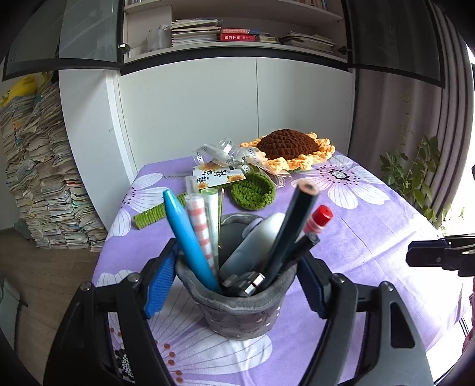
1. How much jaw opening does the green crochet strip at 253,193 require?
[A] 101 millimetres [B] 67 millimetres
[B]
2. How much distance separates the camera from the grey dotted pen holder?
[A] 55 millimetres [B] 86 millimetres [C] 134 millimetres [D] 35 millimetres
[B]
